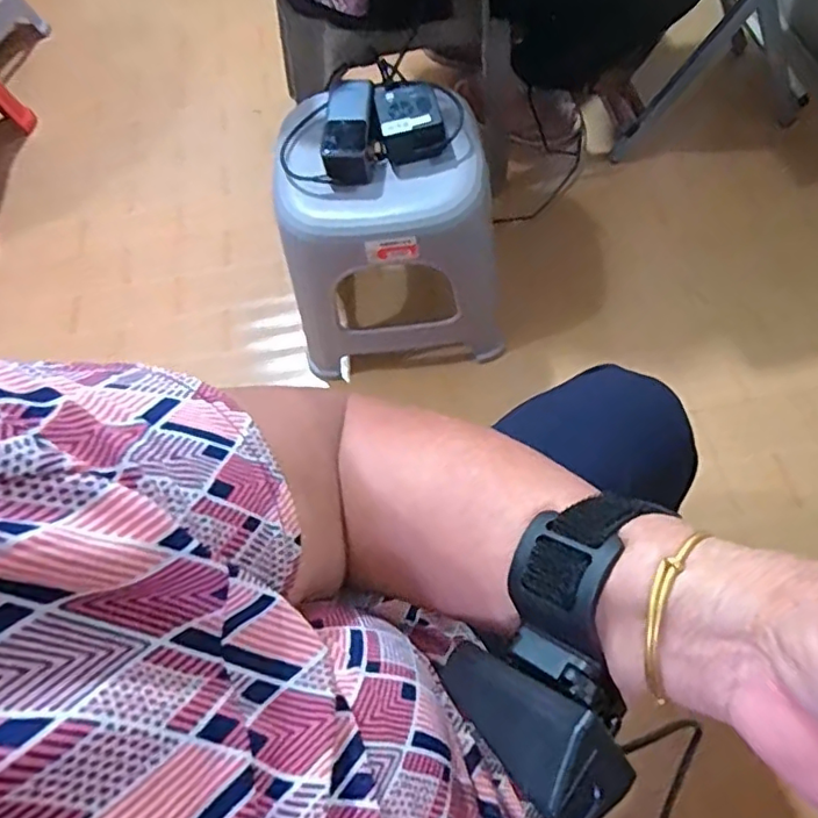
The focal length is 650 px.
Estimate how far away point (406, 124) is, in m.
0.763
